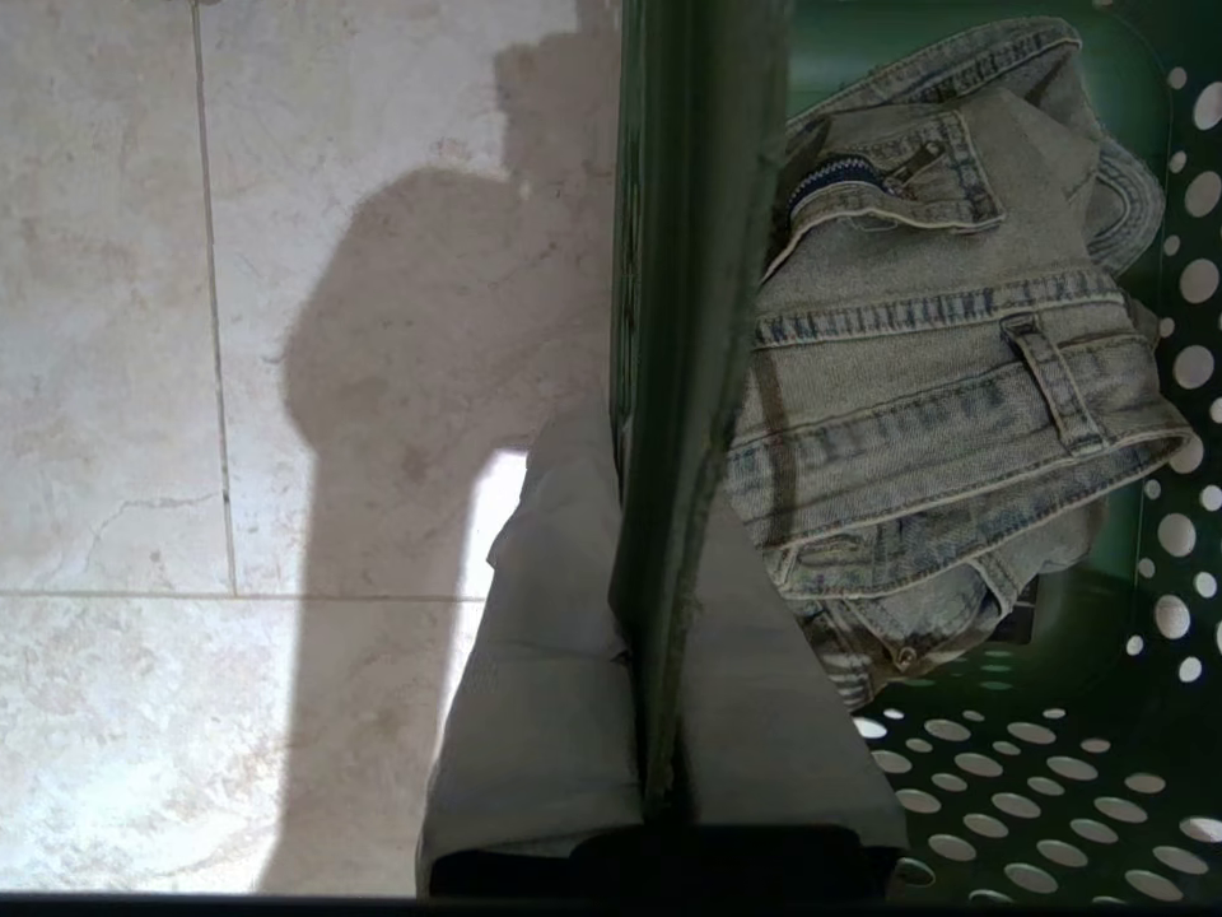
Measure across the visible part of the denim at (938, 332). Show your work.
True span ≈ 21.1 cm
Edge pixels: (816, 106), (1063, 564)
Apparent span = √((1063 - 816)² + (564 - 106)²) = 520 px
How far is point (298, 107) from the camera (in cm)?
47.0
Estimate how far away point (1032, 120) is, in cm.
32.2
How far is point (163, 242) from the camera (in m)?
0.486
